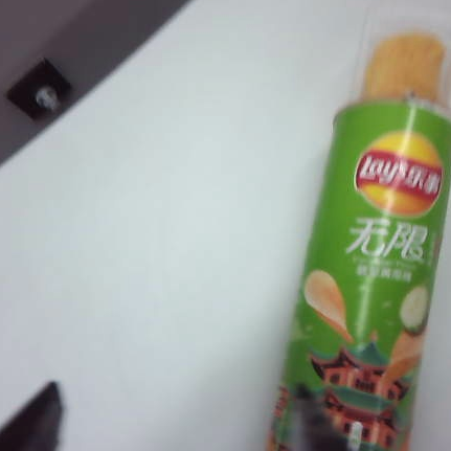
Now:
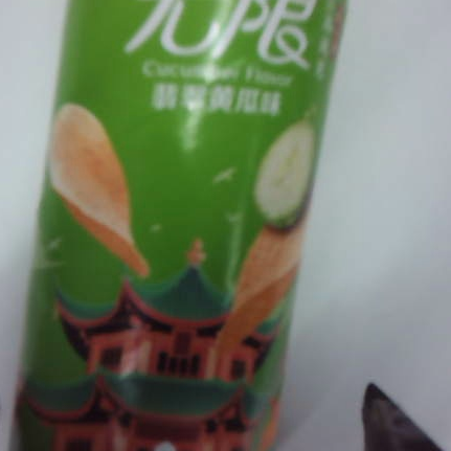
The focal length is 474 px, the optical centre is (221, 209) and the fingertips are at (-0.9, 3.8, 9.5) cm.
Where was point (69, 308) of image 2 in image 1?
[315, 355]
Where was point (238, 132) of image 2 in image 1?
[392, 287]
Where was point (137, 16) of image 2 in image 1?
[351, 239]
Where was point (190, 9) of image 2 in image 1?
[373, 238]
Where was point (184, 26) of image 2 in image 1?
[370, 244]
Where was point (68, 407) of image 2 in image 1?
[313, 399]
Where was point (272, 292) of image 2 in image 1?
[407, 362]
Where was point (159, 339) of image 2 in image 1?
[356, 373]
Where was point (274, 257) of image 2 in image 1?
[409, 346]
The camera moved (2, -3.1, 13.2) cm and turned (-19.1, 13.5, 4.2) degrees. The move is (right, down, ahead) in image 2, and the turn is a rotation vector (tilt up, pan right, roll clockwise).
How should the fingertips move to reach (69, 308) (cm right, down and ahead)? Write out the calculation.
Match in image 1: (315, 355)
Lens distortion: small
With the camera's turn undone = (315, 355) rotated by (19.1, -13.5, -4.2) degrees = (204, 188)
Disparity in x = 204 - 69 = 135 px
Pixels from centre = 204 - 221 = -17 px
Depth = (focal length * move right - pixels from centre * move ahead) / disparity = (474 * 2 - (-17) * 13.2) / 135 = (948 - (-224.4)) / 135 = 1172.4 / 135 = 8.7 cm
Right of the camera = (x - centre x) * depth / focal length = (69 - 221) * 8.7 / 474 = -2.8 cm
Down from the camera = (y - centre y) * depth / focal length = (308 - 209) * 8.7 / 474 = 1.8 cm
From the fingertips = (right, down, depth) - fingertips = (-2.8, 1.8, 8.7) - (-0.9, 3.8, 9.5) = (-1.9, -2.0, -0.8) cm
Is that point where the fingertips would close? no
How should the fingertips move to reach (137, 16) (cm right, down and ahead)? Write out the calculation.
Match in image 1: (351, 239)
Lens distortion: small
With the camera's turn undone = (351, 239) rotated by (19.1, -13.5, -4.2) degrees = (234, 73)
Disparity in x = 234 - 137 = 97 px
Pixels from centre = 234 - 221 = 13 px
Depth = (focal length * move right - pixels from centre * move ahead) / disparity = (474 * 2 - 13 * 13.2) / 97 = (948 - 171.6) / 97 = 776.4 / 97 = 8.0 cm
Right of the camera = (x - centre x) * depth / focal length = (137 - 221) * 8.0 / 474 = -1.4 cm
Down from the camera = (y - centre y) * depth / focal length = (16 - 209) * 8.0 / 474 = -3.3 cm
From the fingertips = (right, down, depth) - fingertips = (-1.4, -3.3, 8.0) - (-0.9, 3.8, 9.5) = (-0.5, -7.1, -1.5) cm
Is that point where the fingertips would close? no
